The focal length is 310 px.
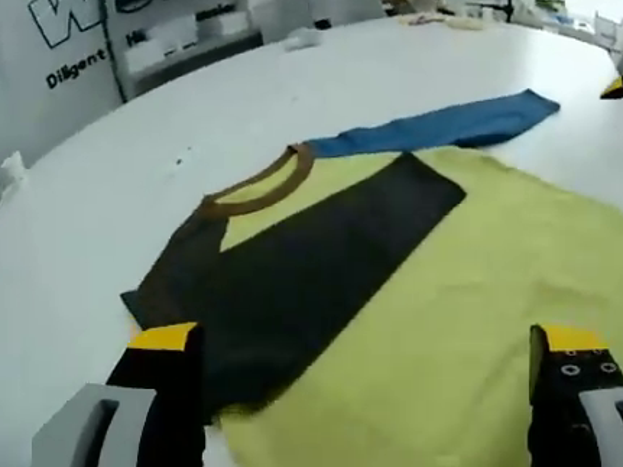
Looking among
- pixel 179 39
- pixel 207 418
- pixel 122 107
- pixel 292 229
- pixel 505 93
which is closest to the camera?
pixel 207 418

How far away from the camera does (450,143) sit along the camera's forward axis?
0.309m

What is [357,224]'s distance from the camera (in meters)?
0.254

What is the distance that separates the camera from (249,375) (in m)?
0.167

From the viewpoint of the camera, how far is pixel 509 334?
161 millimetres

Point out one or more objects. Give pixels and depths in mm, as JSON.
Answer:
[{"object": "white table", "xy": [151, 164], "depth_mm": 411}, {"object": "brown collar", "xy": [266, 185], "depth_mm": 315}, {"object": "yellow shirt", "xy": [483, 279], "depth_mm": 195}]

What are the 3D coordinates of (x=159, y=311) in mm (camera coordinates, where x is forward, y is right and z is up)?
(212, -119, -62)

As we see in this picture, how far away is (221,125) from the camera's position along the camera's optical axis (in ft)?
1.526

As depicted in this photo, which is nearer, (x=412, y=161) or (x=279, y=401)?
(x=279, y=401)

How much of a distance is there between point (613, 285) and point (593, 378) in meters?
0.185

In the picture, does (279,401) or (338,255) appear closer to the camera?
(279,401)

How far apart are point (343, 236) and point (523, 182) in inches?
7.70

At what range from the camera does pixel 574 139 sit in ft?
0.974

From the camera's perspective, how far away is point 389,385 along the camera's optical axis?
16.1cm

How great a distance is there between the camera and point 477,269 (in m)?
0.202

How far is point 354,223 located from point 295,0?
242.5 centimetres

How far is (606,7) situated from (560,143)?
5.324 metres

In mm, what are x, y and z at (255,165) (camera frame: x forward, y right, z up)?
(354, -68, 78)
